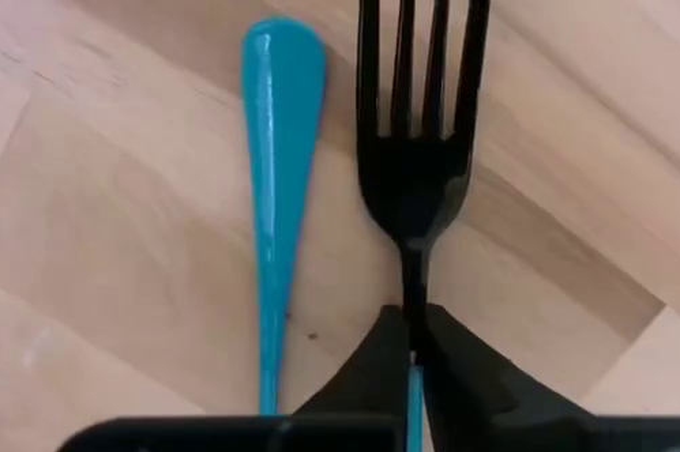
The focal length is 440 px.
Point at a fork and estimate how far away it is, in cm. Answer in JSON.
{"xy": [414, 168], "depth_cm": 9.0}
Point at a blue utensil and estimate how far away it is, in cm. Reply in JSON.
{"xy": [281, 46], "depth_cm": 8.5}
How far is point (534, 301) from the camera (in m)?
0.101
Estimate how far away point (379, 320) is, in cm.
9.3
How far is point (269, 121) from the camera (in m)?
0.087
